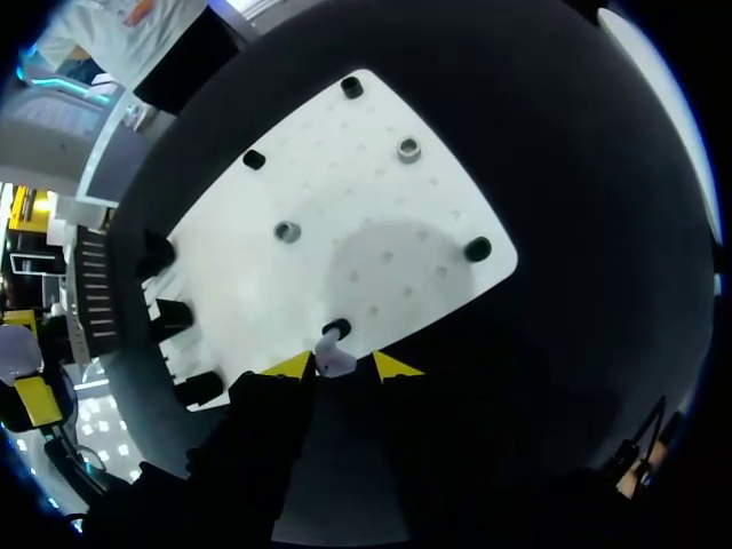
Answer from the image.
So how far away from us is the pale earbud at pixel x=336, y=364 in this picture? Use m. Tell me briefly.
Somewhere near 0.094 metres.
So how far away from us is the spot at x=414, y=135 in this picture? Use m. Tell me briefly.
Somewhere near 0.114 metres.
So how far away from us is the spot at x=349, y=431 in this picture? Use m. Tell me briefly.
Somewhere near 0.127 metres.
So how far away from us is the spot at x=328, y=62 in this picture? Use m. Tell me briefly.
Somewhere near 0.141 metres.
